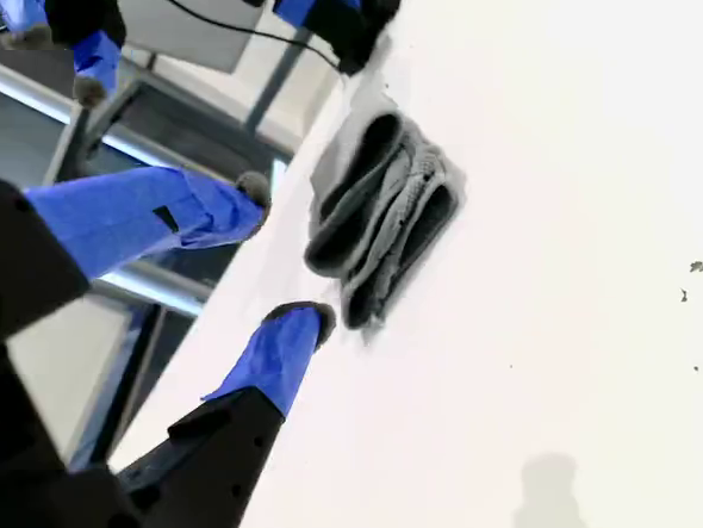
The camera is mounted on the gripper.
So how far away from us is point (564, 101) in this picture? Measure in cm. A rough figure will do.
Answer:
25 cm from the camera.
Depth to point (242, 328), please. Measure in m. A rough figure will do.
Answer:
Estimated at 0.62 m.
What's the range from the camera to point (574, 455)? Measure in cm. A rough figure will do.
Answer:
It's about 16 cm away.
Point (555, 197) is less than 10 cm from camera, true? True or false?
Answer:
false
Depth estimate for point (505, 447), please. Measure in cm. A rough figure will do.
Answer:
It's 19 cm away.
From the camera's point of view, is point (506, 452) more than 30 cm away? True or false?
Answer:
false
